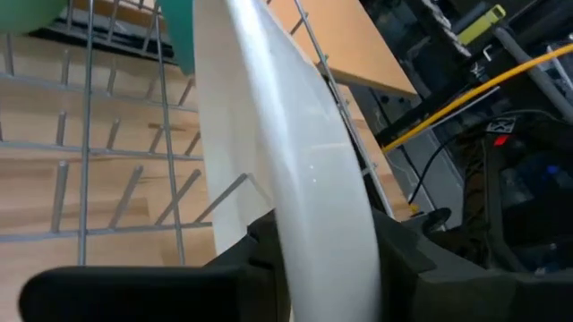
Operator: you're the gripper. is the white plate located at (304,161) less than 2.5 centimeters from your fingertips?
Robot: No
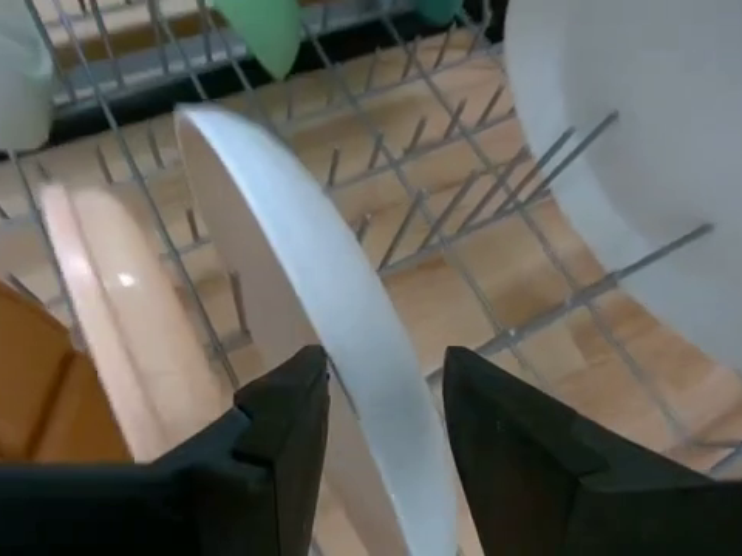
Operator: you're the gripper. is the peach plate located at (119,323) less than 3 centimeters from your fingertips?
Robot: No
